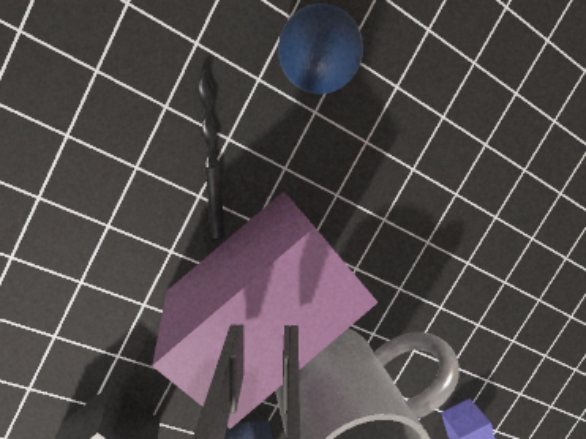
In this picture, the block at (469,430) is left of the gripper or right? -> Right
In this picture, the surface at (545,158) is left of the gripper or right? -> Right
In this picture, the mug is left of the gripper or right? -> Right
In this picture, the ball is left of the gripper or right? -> Right
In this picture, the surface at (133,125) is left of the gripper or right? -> Left
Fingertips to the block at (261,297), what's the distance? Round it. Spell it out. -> Two centimetres
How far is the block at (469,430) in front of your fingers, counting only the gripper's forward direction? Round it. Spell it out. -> Ten centimetres
